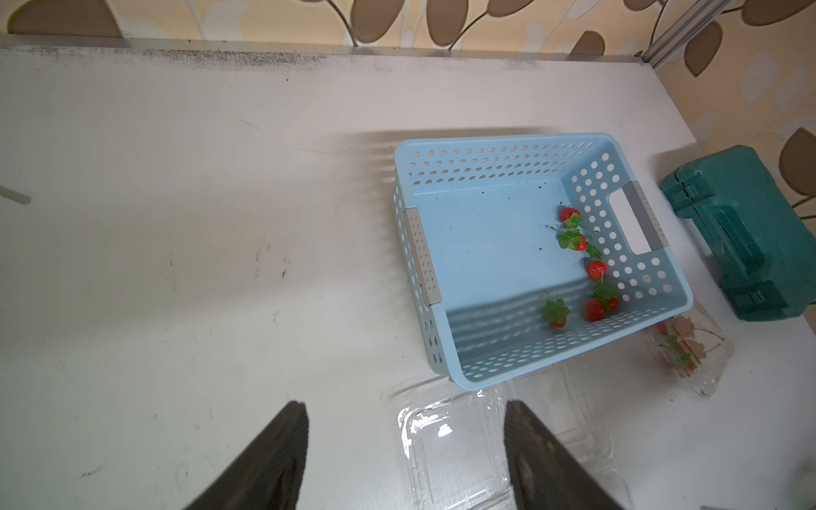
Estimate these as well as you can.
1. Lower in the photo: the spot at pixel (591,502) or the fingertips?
The spot at pixel (591,502)
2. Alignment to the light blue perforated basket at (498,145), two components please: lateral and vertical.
Right: 3.9 inches / up: 1.8 inches
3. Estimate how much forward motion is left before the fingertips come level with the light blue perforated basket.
10.4 inches
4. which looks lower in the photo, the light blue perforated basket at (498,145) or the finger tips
The finger tips
